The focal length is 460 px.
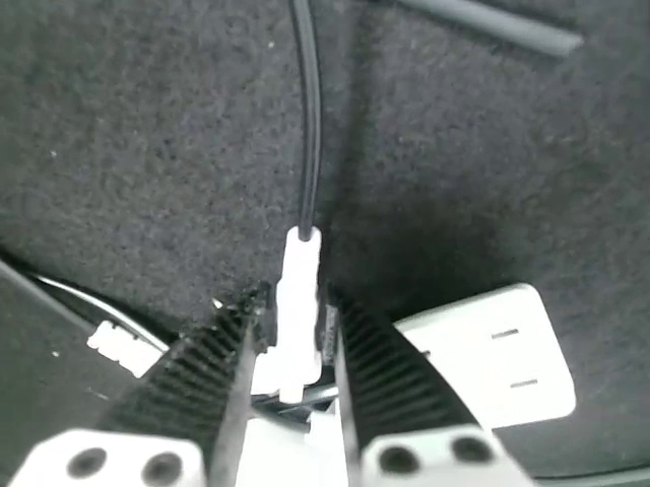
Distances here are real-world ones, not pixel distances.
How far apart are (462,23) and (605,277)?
0.080 m

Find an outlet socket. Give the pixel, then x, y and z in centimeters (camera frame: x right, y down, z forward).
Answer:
(488,355), at (4.2, 3.0, 11.5)

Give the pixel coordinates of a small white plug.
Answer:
(302, 255)

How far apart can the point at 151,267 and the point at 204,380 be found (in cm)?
4.8

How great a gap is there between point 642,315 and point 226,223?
11.9cm

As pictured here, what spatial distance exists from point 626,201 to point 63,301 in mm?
156

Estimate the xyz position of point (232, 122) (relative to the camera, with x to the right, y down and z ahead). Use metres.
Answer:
(-0.019, -0.026, 0.103)

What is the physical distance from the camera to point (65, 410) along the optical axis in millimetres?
176

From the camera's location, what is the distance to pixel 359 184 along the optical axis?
0.111 meters

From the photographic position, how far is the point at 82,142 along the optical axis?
0.108 meters

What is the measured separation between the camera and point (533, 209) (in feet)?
0.368

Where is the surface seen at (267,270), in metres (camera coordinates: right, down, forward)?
(-0.014, 0.009, 0.128)

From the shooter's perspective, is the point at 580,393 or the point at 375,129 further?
the point at 580,393

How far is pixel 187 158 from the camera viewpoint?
109 mm

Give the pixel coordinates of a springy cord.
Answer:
(310, 122)

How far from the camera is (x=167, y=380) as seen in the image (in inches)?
3.71

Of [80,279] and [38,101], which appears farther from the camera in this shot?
[80,279]

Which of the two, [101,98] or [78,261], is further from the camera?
[78,261]

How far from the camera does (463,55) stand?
92 mm

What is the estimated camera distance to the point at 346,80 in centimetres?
9.6
